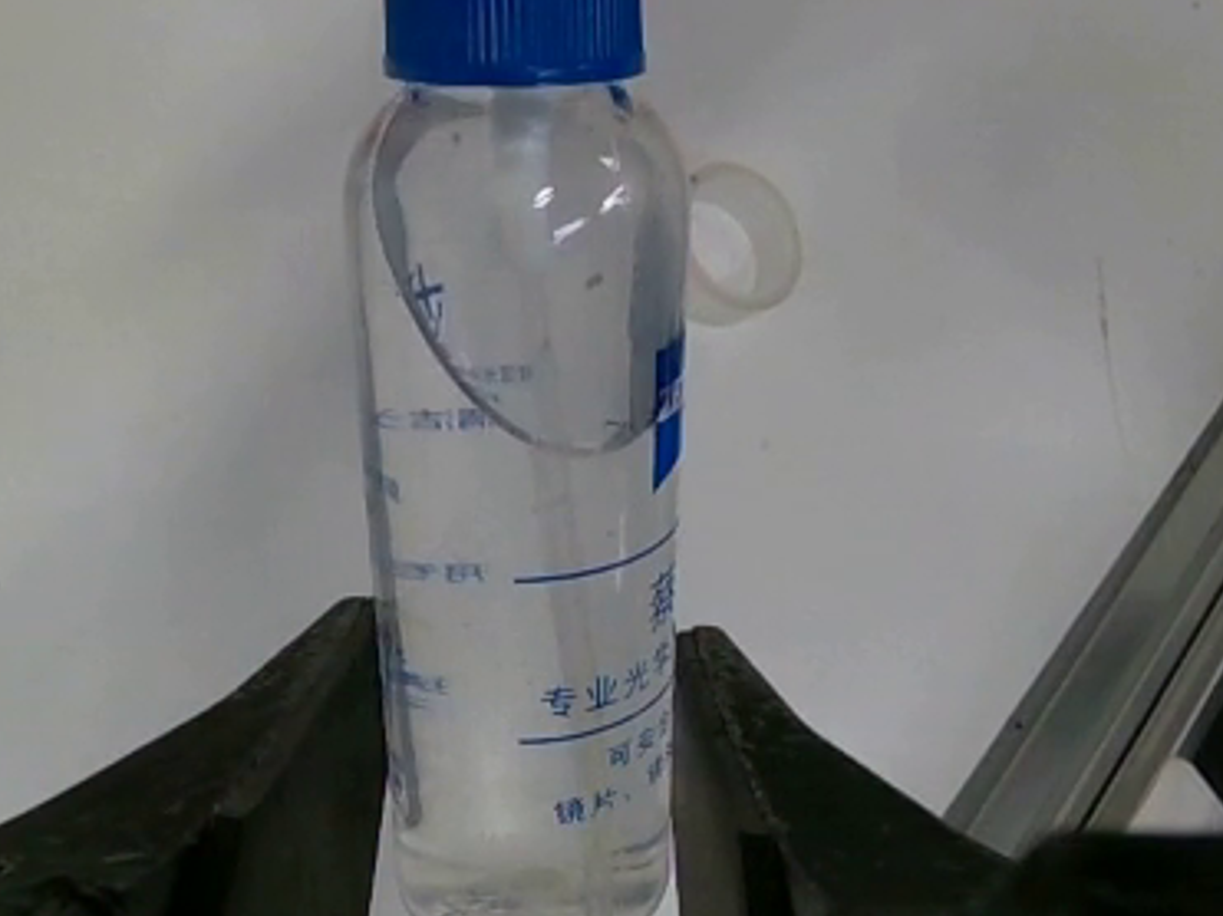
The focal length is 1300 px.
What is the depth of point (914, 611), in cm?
45.2
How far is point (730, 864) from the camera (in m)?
0.084
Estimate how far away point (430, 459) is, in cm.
11.5
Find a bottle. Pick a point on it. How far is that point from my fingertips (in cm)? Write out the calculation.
Where the fingertips would meet: pixel (527, 644), depth: about 14.9 cm
Bottle: pixel (519, 199), depth: about 10.7 cm
Ahead = object depth - fingertip depth = 10.7 - 14.9 = -4.2 cm
Right of the fingertips: about 0.1 cm
Down from the fingertips: about -4.1 cm
Total distance = sqrt(ahead^2 + right^2 + down^2) = sqrt((-4.2)^2 + 0.1^2 + (-4.1)^2) = 5.9 cm
